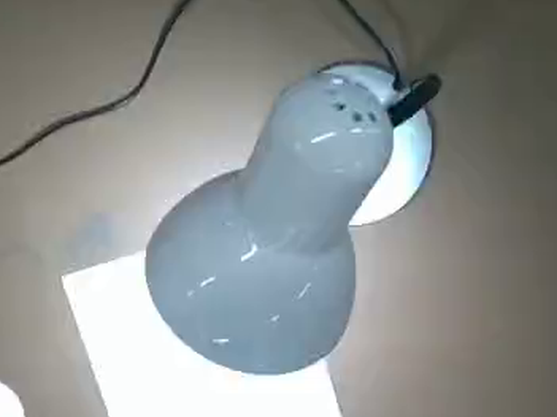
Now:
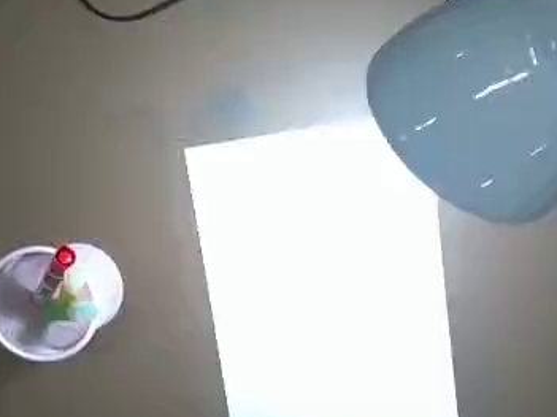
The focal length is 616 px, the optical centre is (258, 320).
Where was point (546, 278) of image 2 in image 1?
[423, 350]
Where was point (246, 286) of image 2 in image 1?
[141, 396]
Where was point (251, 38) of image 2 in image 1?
[109, 168]
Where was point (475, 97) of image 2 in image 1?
[226, 283]
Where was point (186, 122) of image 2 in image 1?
[61, 253]
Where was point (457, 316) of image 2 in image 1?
[346, 397]
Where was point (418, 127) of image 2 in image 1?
[188, 309]
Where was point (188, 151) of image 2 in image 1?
[65, 278]
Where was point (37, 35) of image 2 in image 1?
out of view
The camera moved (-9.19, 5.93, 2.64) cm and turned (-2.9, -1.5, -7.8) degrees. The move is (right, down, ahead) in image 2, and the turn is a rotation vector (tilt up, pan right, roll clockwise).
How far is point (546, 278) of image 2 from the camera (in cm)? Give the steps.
Match in image 1: (423, 350)
Lens distortion: small
Without the rotation = (423, 350) rotated by (2.9, 1.5, 7.8) degrees = (436, 342)
Disparity in x = 436 - 546 = -110 px
Pixels from centre = 436 - 258 = 178 px
Depth = (focal length * move right - pixels from centre * move ahead) / disparity = (616 * (-9.19) - 178 * 2.64) / (-110) = (-5661.04 - 469.92) / (-110) = -6130.96 / (-110) = 55.7 cm
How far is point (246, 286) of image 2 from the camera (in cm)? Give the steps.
Match in image 1: (141, 396)
Lens distortion: small
Without the rotation = (141, 396) rotated by (2.9, 1.5, 7.8) degrees = (151, 349)
Disparity in x = 151 - 246 = -95 px
Pixels from centre = 151 - 258 = -107 px
Depth = (focal length * move right - pixels from centre * move ahead) / disparity = (616 * (-9.19) - (-107) * 2.64) / (-95) = (-5661.04 - (-282.48)) / (-95) = -5378.56 / (-95) = 56.6 cm
